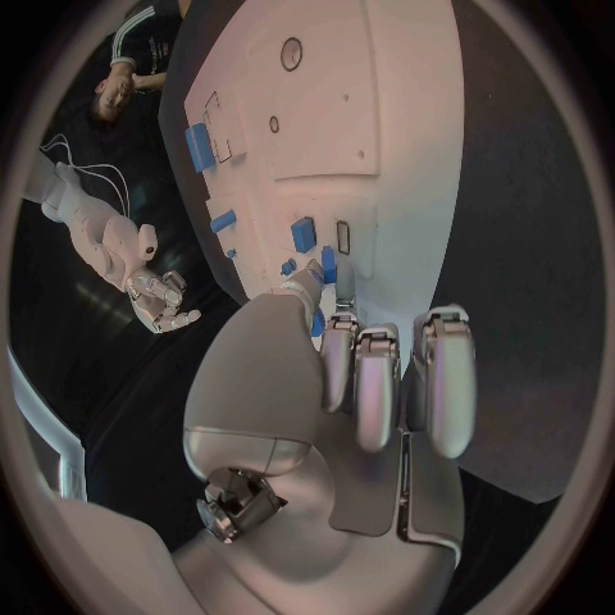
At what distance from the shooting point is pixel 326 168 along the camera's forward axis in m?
0.11

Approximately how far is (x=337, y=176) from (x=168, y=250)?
1.15 m

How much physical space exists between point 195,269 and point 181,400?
0.69 meters

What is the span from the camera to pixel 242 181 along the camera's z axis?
0.20 m

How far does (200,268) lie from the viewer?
3.385 ft

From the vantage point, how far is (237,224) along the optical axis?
24.5 centimetres

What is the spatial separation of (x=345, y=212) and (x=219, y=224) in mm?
184

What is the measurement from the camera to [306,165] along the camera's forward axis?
0.400 feet

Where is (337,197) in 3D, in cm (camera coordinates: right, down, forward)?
(2.1, -6.9, 12.4)

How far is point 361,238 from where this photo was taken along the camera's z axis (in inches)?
5.08

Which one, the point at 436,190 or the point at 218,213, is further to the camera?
the point at 218,213

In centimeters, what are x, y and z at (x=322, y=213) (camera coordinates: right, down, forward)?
(1.0, -6.5, 13.9)

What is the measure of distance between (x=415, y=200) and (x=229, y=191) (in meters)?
0.25

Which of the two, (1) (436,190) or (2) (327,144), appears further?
(2) (327,144)

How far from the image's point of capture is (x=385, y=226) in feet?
0.38

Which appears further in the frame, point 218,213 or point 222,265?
point 222,265

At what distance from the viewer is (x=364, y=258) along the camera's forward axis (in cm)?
13.7

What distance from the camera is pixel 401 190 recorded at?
0.10 m

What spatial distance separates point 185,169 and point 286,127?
384 millimetres

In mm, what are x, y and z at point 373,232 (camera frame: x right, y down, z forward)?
(47, -46, 122)

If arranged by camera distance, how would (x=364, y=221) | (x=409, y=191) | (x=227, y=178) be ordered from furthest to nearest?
(x=227, y=178), (x=364, y=221), (x=409, y=191)

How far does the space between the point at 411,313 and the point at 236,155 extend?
0.23 m

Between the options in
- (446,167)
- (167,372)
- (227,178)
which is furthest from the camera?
(167,372)
